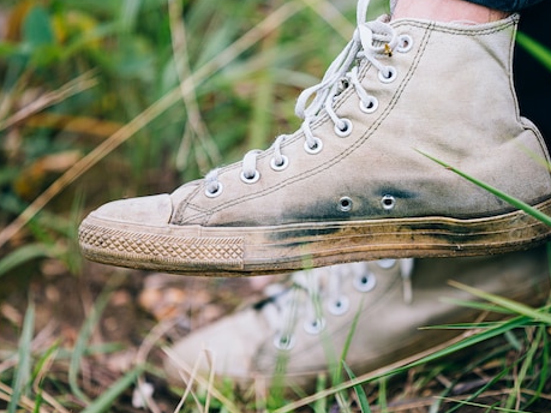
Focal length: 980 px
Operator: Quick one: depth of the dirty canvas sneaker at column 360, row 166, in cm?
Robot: 58 cm
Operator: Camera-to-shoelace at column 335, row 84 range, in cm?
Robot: 60 cm
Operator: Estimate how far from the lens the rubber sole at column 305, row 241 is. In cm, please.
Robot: 58 cm
